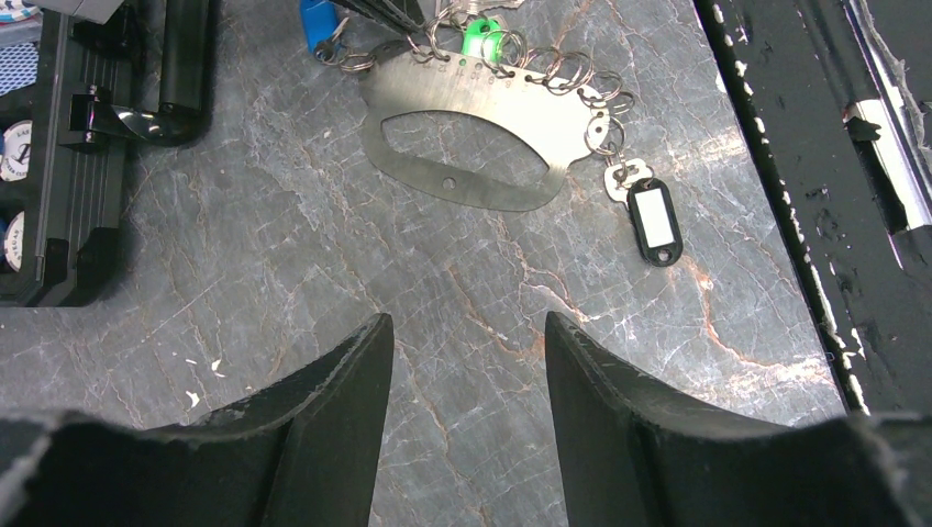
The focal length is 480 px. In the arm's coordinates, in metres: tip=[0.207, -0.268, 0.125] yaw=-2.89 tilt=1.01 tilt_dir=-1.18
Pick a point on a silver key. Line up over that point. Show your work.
Silver key: pixel (619, 183)
Spot straight below the gripper: (514, 320)
Error right in the picture: about 0.058 m
Error up in the picture: about 0.074 m
Picture right, in the arm's axes = (cos(yaw), sin(yaw)) = (cos(-2.89), sin(-2.89)) = (-0.969, -0.249)
Picture up, in the arm's axes = (-sin(yaw), cos(yaw)) = (0.249, -0.969)
Move = error right * picture right + error up * picture up = 0.058 * (-0.969, -0.249) + 0.074 * (0.249, -0.969) = (-0.038, -0.086) m
Goal = tip + move = (0.207, -0.268) + (-0.038, -0.086) = (0.169, -0.354) m
Length of the move = sqrt((-0.038)^2 + (-0.086)^2) = 0.094 m
Already lined up (within 0.02 m)? 0.094 >= 0.02, so no
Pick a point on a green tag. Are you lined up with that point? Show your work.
Green tag: pixel (484, 26)
Spot straight below the gripper: (514, 320)
Error right in the picture: about -0.014 m
Error up in the picture: about 0.172 m
Picture right, in the arm's axes = (cos(yaw), sin(yaw)) = (cos(-2.89), sin(-2.89)) = (-0.969, -0.249)
Picture up, in the arm's axes = (-sin(yaw), cos(yaw)) = (0.249, -0.969)
Move = error right * picture right + error up * picture up = -0.014 * (-0.969, -0.249) + 0.172 * (0.249, -0.969) = (0.056, -0.163) m
Goal = tip + move = (0.207, -0.268) + (0.056, -0.163) = (0.263, -0.431) m
Length of the move = sqrt(0.056^2 + (-0.163)^2) = 0.172 m
Lined up (within 0.02 m)? 0.172 >= 0.02, so no
